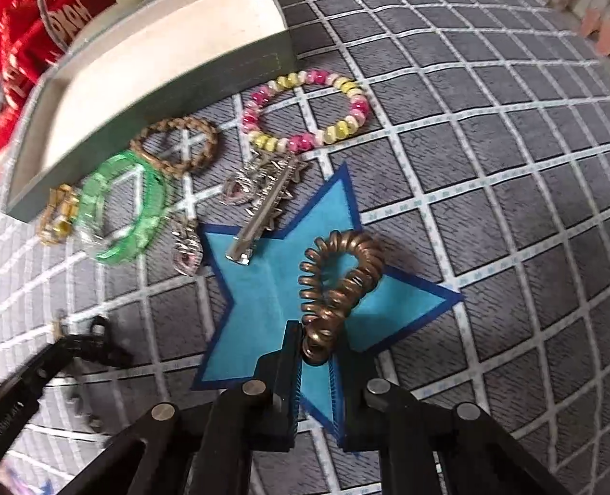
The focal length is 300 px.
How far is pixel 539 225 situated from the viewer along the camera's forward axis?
11.7cm

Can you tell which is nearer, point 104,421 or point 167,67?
point 104,421

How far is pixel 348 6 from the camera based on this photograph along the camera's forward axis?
0.588 feet

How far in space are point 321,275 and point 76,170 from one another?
8.66 inches

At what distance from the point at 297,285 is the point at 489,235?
0.095m

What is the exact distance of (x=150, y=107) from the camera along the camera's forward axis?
169mm

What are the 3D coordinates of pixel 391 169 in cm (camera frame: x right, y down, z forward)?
(4.2, -3.9, 13.8)

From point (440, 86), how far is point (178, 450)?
8.14 inches

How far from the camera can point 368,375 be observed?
0.083 meters

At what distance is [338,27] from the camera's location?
172 mm

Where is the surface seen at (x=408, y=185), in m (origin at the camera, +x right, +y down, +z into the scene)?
(0.050, -0.030, 0.134)

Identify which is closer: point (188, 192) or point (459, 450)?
point (459, 450)

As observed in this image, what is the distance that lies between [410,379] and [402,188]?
88 mm

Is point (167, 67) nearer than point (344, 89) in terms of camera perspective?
No

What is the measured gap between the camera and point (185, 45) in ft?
0.637

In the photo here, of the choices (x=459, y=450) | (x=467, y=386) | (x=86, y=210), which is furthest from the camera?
(x=86, y=210)

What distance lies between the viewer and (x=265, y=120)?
0.158 metres

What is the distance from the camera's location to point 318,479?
10.7 centimetres

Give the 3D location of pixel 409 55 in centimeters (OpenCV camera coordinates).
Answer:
(6.7, -12.7, 15.5)

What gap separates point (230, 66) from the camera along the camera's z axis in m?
0.163

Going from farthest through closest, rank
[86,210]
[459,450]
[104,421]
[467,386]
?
1. [86,210]
2. [104,421]
3. [467,386]
4. [459,450]

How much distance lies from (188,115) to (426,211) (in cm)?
16.9

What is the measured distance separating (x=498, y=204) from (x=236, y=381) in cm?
15.4
